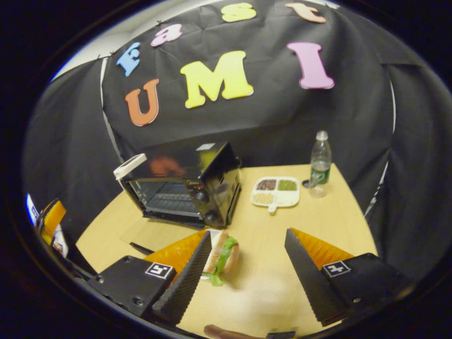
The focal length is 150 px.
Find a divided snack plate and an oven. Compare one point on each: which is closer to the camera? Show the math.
Divided snack plate: pixel (275, 192), depth ≈ 49.2 cm
Oven: pixel (188, 188), depth ≈ 32.4 cm
Comparison: 32.4 < 49.2
Answer: oven
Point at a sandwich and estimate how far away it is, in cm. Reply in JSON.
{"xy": [222, 256], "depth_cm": 21.8}
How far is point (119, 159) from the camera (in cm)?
93.2
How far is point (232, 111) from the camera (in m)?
0.663
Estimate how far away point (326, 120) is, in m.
0.598
